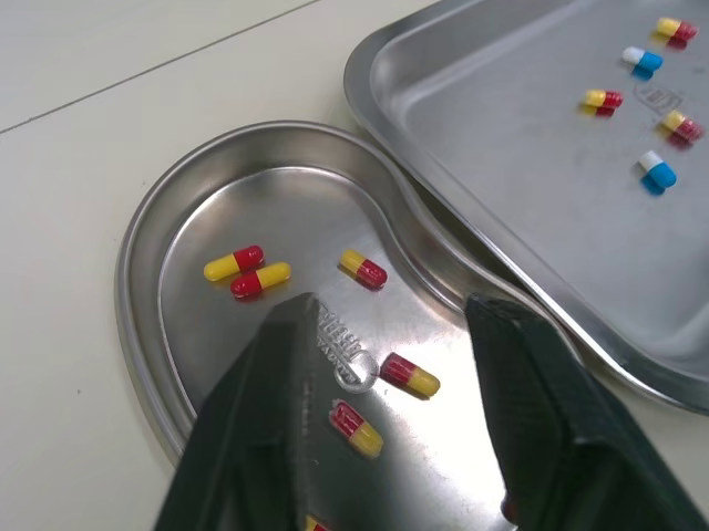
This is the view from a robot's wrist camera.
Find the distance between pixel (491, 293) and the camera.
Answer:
Pixel (491, 293) sits about 6.0 in away.
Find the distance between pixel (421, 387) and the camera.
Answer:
Pixel (421, 387) sits about 5.9 in away.
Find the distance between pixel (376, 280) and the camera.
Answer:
Pixel (376, 280) sits about 6.6 in away.
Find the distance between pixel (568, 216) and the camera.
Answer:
Pixel (568, 216) sits about 7.5 in away.
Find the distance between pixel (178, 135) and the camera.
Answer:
Pixel (178, 135) sits about 7.8 in away.
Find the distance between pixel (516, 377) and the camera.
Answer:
Pixel (516, 377) sits about 2.8 in away.
